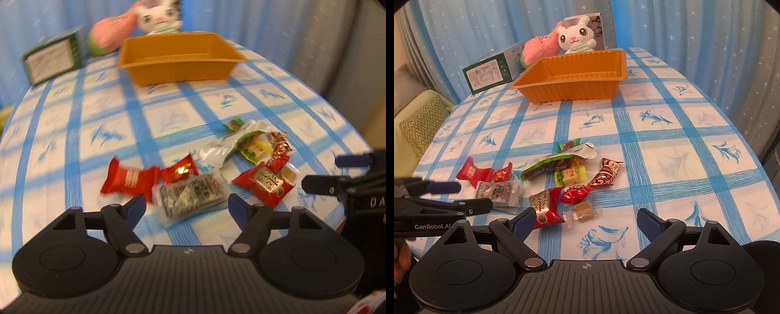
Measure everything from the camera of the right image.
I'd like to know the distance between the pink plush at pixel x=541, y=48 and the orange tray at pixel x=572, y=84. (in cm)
36.6 centimetres
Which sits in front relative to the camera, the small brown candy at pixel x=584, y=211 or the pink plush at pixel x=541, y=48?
the small brown candy
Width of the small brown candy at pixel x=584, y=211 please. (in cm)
2.5 centimetres
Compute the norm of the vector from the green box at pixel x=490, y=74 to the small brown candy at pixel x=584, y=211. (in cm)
64.0 centimetres
